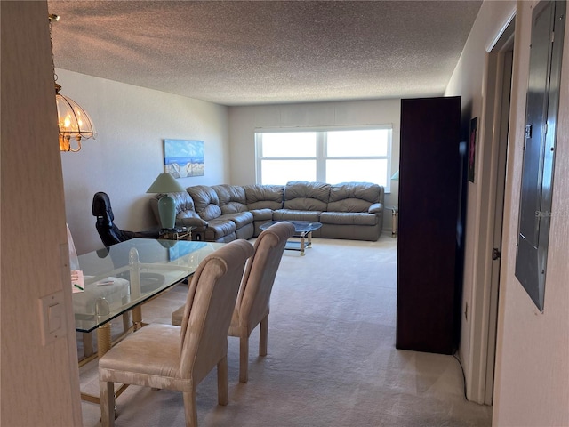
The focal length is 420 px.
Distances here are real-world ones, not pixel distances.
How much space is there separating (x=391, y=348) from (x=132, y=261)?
195 centimetres

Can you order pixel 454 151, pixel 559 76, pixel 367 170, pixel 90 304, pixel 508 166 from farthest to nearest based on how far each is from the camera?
pixel 367 170, pixel 454 151, pixel 90 304, pixel 508 166, pixel 559 76

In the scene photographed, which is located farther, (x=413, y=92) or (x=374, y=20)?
(x=413, y=92)

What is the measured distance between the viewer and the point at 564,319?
0.83 m

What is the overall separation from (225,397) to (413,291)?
1.46 metres

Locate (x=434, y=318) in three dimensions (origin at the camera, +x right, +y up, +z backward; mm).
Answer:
(1047, -736, -2932)

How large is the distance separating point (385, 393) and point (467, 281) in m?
0.88

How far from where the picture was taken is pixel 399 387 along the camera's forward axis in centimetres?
253

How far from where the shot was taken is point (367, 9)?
2.60 metres

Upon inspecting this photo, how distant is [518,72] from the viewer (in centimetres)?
130

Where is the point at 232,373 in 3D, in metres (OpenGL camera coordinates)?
(-0.34, -1.03, -2.71)

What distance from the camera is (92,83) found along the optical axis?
478cm

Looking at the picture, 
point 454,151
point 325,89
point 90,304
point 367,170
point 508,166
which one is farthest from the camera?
point 367,170

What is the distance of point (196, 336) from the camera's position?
6.26 feet

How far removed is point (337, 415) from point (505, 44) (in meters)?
2.03

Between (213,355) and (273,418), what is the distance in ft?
1.61

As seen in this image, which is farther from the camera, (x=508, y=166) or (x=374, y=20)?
(x=374, y=20)

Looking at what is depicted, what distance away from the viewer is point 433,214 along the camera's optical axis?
2844 mm

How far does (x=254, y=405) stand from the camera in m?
2.37

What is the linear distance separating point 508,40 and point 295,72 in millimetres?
2981

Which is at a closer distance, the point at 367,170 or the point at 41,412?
the point at 41,412

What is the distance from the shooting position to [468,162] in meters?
2.75

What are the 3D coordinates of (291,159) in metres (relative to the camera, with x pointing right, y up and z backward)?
(0.13, 1.03, -8.02)
